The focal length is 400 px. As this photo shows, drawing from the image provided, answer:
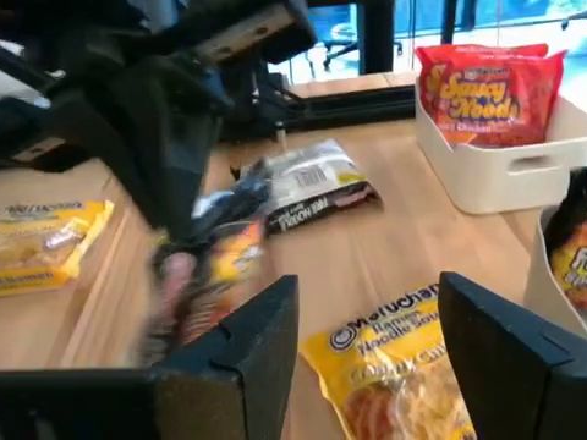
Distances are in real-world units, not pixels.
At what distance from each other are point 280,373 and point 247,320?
0.016 meters

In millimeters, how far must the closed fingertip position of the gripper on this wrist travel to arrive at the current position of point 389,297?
235

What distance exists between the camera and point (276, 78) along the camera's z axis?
0.646 meters

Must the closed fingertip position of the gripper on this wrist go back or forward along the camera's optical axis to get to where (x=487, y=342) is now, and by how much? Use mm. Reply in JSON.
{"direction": "back", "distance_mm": 33}

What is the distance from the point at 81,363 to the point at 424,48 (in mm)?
450

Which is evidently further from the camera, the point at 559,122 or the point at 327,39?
the point at 327,39

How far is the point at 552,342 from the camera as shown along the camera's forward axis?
2.46 inches

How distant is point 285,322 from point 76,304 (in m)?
0.352

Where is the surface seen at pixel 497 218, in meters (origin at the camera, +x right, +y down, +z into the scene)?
(0.207, -0.002, 0.383)

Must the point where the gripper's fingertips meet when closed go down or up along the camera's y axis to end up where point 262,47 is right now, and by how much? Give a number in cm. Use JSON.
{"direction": "up", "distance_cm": 10.4}

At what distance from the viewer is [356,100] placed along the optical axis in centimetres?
59.2

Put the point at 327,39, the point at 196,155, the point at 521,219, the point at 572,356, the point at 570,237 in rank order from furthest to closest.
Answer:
1. the point at 327,39
2. the point at 521,219
3. the point at 570,237
4. the point at 196,155
5. the point at 572,356

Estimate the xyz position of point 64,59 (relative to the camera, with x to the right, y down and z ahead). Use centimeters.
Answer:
(-10.3, -7.3, 19.0)

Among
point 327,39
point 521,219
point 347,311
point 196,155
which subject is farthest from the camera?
point 327,39

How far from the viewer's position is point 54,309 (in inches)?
14.70

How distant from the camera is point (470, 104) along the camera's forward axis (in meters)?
0.416

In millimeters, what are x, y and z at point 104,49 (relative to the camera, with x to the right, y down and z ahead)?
(-84, -76, 185)

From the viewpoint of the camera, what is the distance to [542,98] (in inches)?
15.63

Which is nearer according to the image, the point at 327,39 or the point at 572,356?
the point at 572,356

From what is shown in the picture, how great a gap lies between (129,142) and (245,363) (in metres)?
0.159

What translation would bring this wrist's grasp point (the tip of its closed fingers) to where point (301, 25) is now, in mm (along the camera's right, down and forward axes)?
(-18, -110, 79)

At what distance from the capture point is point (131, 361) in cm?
32.0

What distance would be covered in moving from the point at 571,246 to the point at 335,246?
0.655ft

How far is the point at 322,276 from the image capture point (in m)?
0.359

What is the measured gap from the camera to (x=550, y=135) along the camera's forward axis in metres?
0.410

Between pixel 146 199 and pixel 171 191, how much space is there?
0.041 ft

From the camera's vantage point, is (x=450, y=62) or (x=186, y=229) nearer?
(x=186, y=229)
